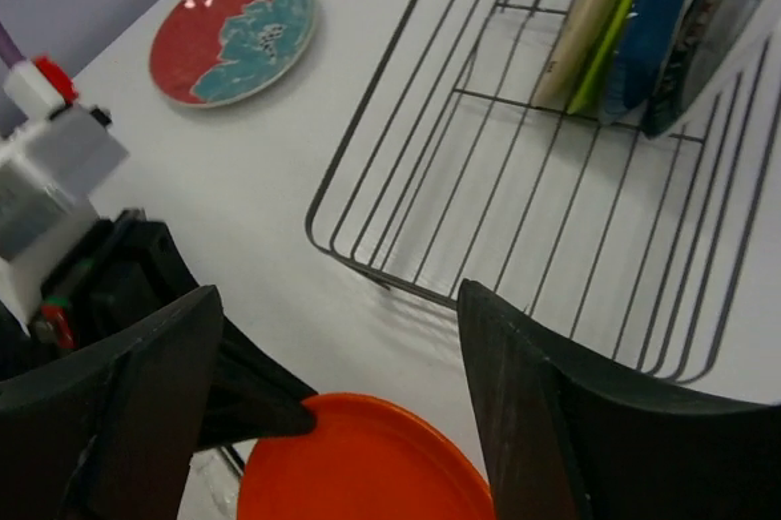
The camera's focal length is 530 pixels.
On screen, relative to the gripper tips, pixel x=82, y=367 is lower.
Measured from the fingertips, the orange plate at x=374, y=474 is 0.14 meters away.
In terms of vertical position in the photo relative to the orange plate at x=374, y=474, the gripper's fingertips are further up.
